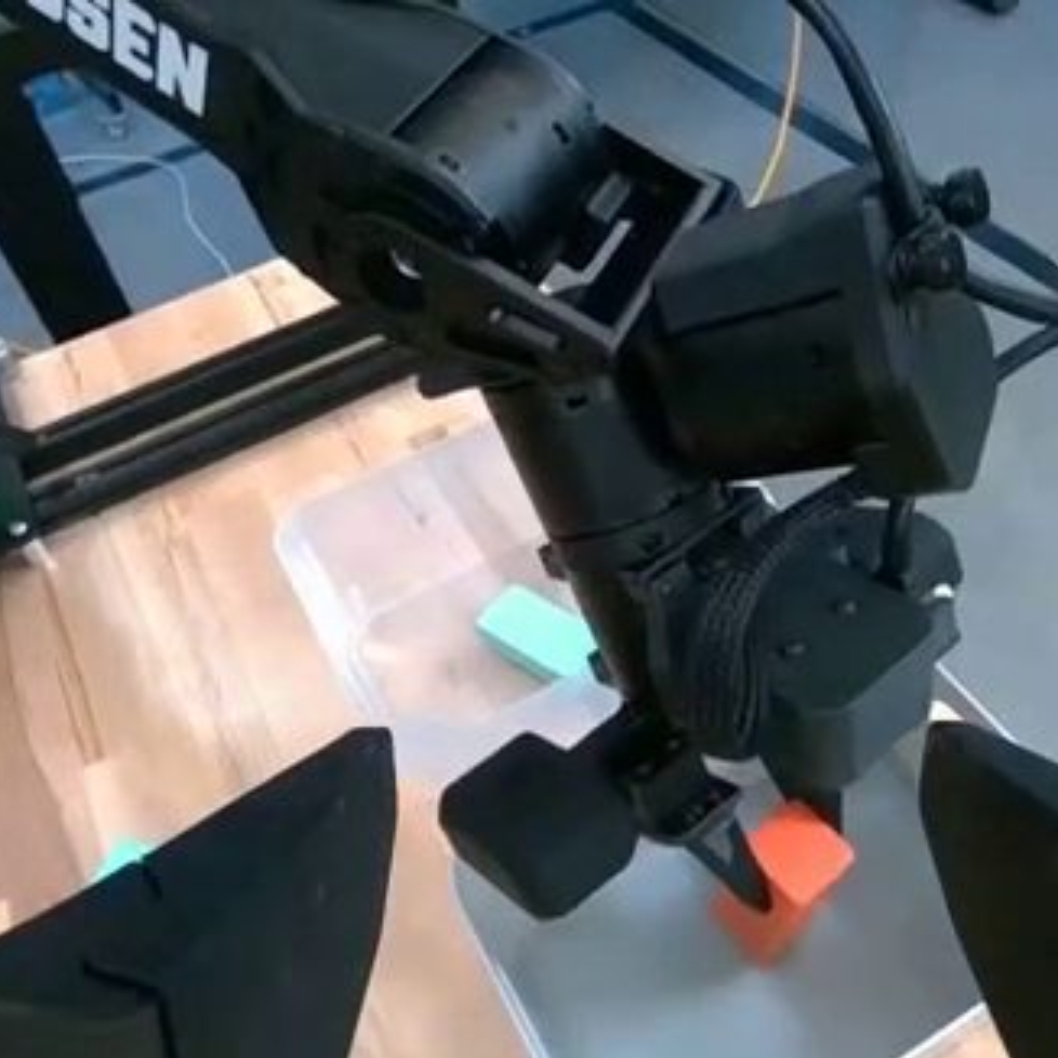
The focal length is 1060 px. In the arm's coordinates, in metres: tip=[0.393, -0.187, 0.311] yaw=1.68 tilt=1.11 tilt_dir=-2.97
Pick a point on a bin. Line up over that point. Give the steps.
Bin: pixel (618, 971)
Where the gripper would land: below the image
Error right in the image ≈ -0.031 m
Error up in the image ≈ 0.113 m
Image right, in the arm's axes = (cos(yaw), sin(yaw)) = (cos(1.68), sin(1.68)) = (-0.109, 0.994)
Image up, in the arm's axes = (-sin(yaw), cos(yaw)) = (-0.994, -0.109)
Move = error right × image right + error up × image up = -0.031 × (-0.109, 0.994) + 0.113 × (-0.994, -0.109) = (-0.109, -0.043) m
Target = tip + move = (0.393, -0.187) + (-0.109, -0.043) = (0.284, -0.230) m
Distance to move = √((-0.109)² + (-0.043)²) = 0.117 m
Already lined up (within 0.02 m)? 0.117 ≥ 0.02, so no
